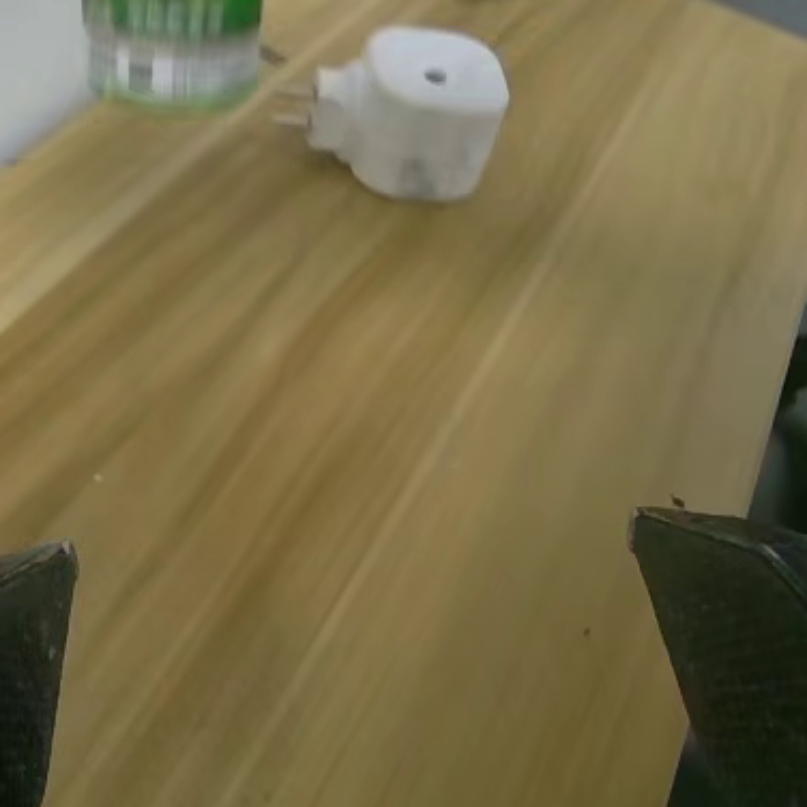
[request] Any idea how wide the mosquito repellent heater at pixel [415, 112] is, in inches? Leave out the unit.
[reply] 3.1
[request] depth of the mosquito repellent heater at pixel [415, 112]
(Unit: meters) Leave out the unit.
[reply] 0.330
